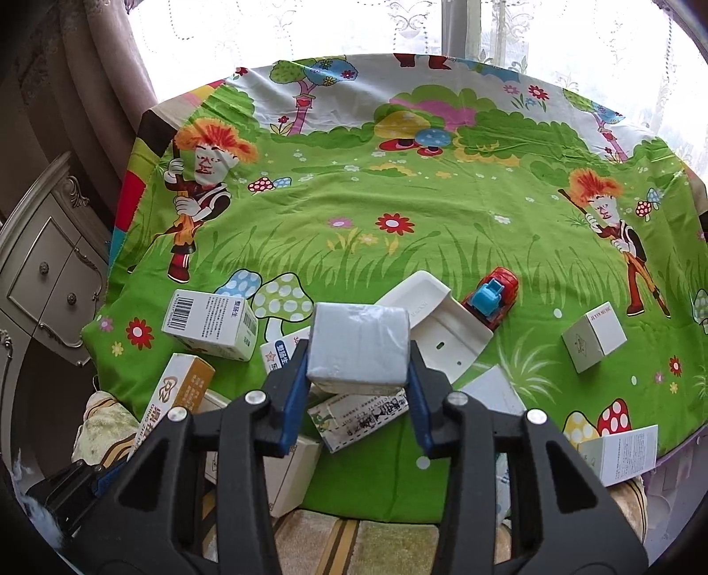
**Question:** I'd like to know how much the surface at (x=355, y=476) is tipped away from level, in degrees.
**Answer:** ~0°

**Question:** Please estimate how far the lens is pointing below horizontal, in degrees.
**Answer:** ~56°

